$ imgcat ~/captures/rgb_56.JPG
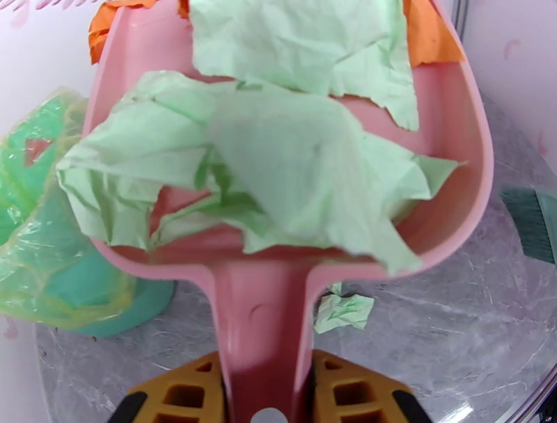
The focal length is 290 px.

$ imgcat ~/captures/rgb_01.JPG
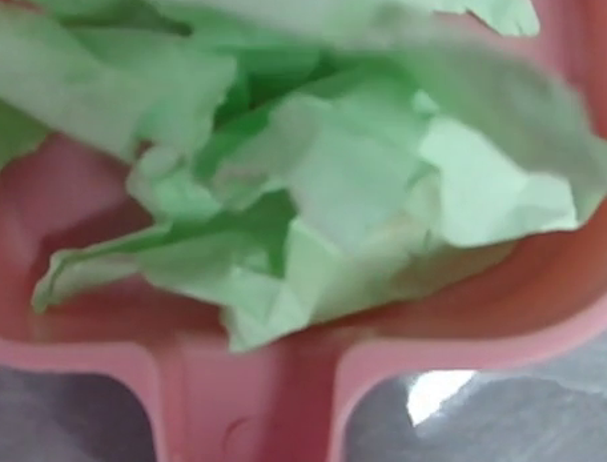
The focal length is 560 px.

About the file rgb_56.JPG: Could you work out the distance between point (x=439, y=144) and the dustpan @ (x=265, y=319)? 8.0 cm
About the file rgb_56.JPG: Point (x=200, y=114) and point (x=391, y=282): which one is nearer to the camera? point (x=200, y=114)
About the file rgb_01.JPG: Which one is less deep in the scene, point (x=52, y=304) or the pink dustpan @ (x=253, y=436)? the pink dustpan @ (x=253, y=436)
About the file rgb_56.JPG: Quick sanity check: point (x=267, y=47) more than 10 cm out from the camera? no
